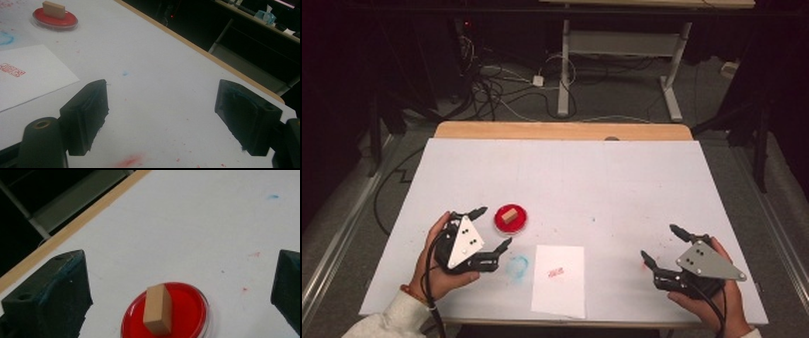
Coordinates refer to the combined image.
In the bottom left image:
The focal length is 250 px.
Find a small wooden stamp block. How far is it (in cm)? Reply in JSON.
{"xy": [158, 310], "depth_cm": 18.5}
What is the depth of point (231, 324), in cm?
19.9
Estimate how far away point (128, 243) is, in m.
0.335
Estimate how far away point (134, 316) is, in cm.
22.4
